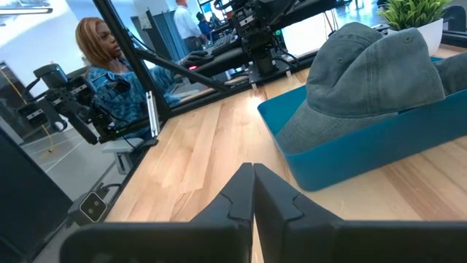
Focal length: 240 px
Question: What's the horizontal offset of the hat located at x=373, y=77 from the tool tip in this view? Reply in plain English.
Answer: Roughly 6.0 in to the right for the hat located at x=373, y=77.

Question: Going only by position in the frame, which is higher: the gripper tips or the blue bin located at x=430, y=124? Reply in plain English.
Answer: In the frame, the blue bin located at x=430, y=124 appears higher than the gripper tips.

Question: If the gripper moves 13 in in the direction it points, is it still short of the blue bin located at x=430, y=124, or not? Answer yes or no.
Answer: no

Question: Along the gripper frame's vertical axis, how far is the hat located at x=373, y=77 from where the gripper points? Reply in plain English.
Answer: The hat located at x=373, y=77 is 0.8 in up.

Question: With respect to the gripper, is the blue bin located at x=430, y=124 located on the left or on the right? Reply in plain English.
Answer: Right, that's it.

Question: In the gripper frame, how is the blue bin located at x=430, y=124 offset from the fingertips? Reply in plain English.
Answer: In the end effector's own frame, reaching the blue bin located at x=430, y=124 takes a move of 8.6 in to the right, 1.2 in down and 6.3 in forward.

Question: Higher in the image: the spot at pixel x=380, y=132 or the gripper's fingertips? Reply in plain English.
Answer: In the image, the spot at pixel x=380, y=132 appears higher than the gripper's fingertips.

